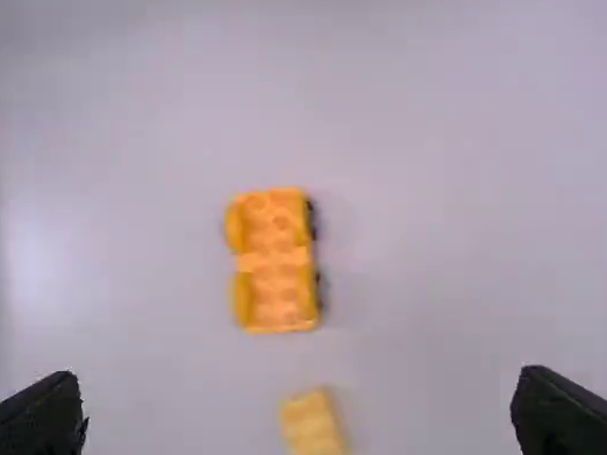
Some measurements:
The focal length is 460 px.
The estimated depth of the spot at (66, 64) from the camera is 0.368 meters.
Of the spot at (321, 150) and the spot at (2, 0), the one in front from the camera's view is the spot at (321, 150).
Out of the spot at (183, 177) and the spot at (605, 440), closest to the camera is the spot at (605, 440).
